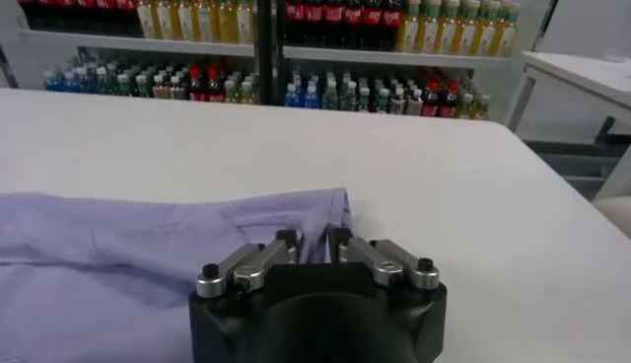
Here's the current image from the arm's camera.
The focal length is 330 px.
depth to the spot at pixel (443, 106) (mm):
1352
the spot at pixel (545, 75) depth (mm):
1002
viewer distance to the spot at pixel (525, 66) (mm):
1114
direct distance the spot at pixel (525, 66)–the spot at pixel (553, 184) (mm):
929
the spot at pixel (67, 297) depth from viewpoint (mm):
229
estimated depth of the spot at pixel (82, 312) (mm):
220
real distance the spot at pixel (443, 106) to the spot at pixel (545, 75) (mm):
396
